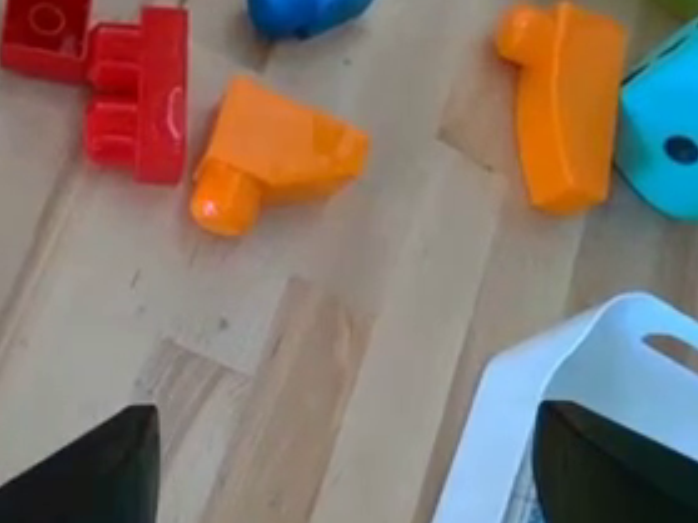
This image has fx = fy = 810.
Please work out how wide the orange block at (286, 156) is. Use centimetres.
5.2 centimetres

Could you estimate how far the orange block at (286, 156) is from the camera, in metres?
0.323 metres

